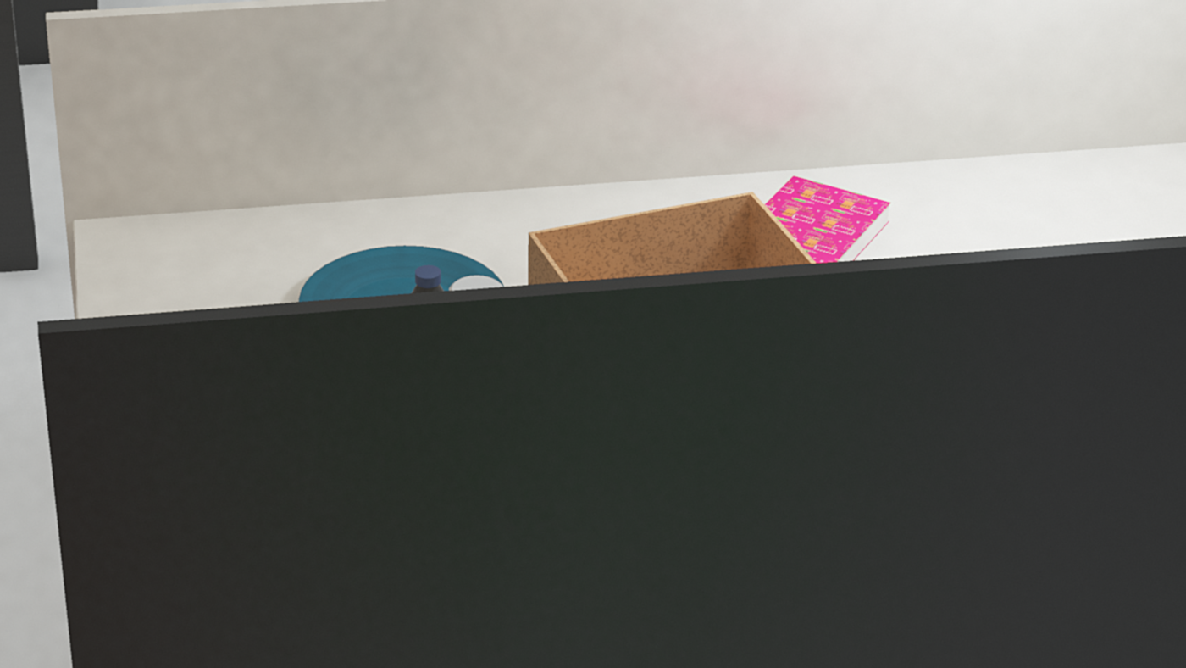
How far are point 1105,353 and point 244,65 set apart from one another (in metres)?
1.342

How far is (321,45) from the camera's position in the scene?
355.2 centimetres

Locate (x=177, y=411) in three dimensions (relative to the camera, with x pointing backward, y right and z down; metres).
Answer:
(-2.505, -0.374, 0.070)

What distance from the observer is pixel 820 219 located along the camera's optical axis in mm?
3607

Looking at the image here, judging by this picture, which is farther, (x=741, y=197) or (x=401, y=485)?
(x=741, y=197)

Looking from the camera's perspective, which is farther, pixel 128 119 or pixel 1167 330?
pixel 128 119

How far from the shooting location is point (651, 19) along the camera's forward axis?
11.860ft

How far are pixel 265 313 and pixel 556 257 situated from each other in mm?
977

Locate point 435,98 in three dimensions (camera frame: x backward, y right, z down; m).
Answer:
(-3.621, -0.206, -0.306)

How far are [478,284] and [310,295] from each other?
0.275 meters

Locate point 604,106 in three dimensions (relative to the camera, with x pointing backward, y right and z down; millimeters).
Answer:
(-3671, 15, -300)

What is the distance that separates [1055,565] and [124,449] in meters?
0.934

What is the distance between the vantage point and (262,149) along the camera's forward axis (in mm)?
3617

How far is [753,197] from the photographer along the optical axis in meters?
3.469

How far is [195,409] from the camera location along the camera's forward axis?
2507mm

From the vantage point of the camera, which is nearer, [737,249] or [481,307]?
[481,307]

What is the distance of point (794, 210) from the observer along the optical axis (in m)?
3.624

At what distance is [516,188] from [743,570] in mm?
1112

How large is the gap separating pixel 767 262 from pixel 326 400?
105.4 cm

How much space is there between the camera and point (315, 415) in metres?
2.533

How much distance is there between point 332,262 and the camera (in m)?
3.510
